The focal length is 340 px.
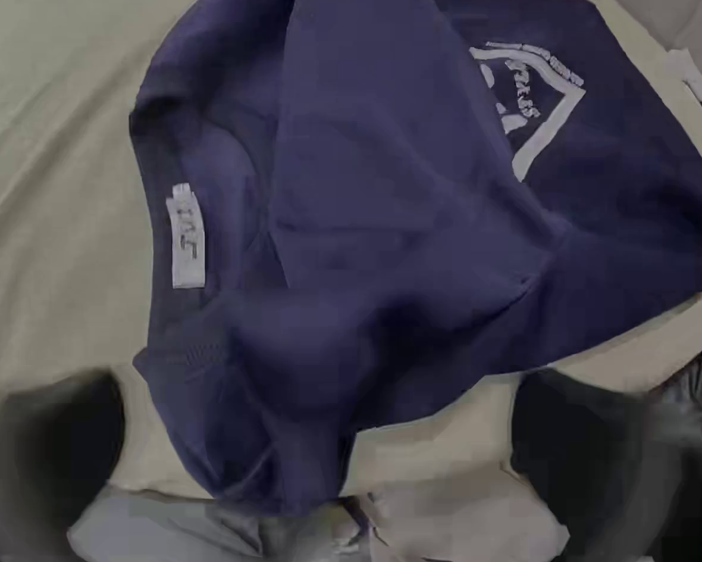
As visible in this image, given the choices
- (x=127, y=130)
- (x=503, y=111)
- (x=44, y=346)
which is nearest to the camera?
(x=44, y=346)

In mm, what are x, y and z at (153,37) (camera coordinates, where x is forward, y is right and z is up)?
(201, -168, 202)

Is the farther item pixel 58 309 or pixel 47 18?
pixel 47 18

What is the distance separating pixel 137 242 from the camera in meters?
0.16

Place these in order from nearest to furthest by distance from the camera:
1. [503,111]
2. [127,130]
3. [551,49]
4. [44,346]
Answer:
[44,346]
[127,130]
[503,111]
[551,49]

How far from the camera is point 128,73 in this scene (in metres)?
0.19

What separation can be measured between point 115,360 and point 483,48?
355 mm

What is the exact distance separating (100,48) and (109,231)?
0.20m

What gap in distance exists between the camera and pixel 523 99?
227 mm

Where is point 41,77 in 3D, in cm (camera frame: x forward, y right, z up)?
(17.5, -27.8, 16.7)

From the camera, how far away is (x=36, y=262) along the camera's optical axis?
14.0 centimetres

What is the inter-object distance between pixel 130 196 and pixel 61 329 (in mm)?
86

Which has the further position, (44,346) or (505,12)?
(505,12)

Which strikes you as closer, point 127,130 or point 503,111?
point 127,130

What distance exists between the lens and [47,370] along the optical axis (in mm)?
127

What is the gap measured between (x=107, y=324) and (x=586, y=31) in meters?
0.57

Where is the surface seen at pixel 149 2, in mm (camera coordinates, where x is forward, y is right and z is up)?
(217, -204, 274)

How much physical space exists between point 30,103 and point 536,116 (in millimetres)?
426

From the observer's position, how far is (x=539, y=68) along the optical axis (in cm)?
24.5

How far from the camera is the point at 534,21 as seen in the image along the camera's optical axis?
0.889 ft

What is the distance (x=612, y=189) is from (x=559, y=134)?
6.4 cm

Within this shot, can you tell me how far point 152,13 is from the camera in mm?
211

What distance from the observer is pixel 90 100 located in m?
0.18
